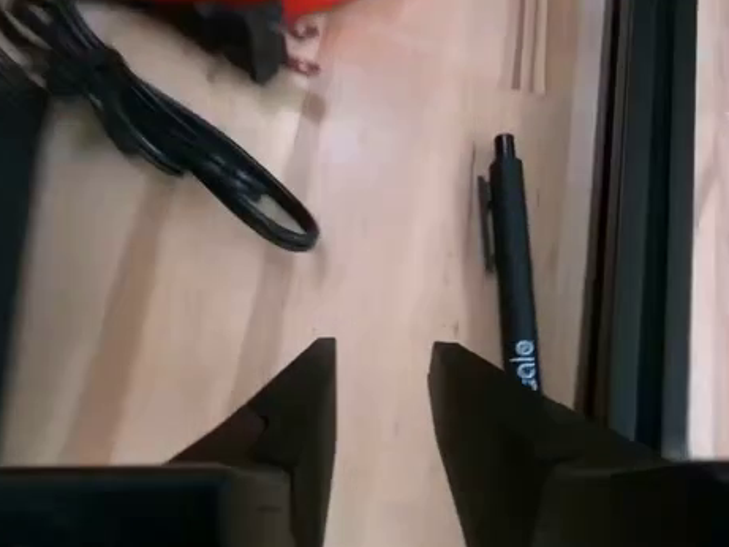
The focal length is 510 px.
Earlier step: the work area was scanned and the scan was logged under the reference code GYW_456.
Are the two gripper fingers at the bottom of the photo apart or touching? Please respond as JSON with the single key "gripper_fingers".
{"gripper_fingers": "apart"}

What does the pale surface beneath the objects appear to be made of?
Light-coloured wood

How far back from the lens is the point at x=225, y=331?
15.2 centimetres

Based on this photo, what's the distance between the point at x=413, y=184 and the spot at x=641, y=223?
6.6 centimetres

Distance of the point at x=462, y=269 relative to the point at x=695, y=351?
7.1 centimetres

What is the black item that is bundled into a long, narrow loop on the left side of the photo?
It is a black cable.

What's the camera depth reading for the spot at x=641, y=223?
14.2 centimetres

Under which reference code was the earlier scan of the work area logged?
GYW_456

